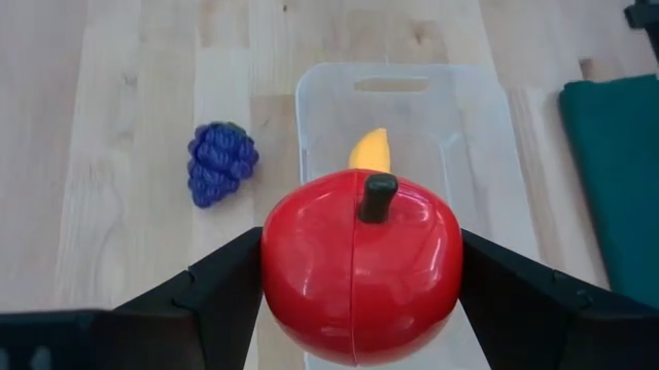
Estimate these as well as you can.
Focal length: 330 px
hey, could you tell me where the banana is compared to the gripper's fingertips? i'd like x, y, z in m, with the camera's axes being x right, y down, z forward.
(0.016, -0.042, 0.128)
